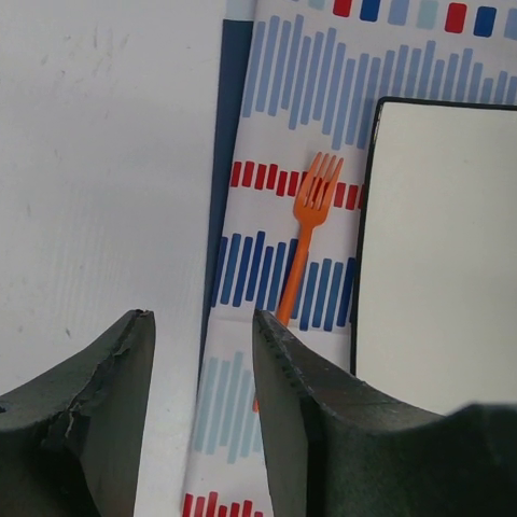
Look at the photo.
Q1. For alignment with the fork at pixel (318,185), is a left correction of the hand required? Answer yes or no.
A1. No.

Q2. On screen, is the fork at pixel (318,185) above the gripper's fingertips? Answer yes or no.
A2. Yes.

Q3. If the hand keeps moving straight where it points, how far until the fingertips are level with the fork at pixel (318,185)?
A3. 0.160 m.

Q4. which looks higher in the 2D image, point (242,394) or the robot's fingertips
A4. The robot's fingertips.

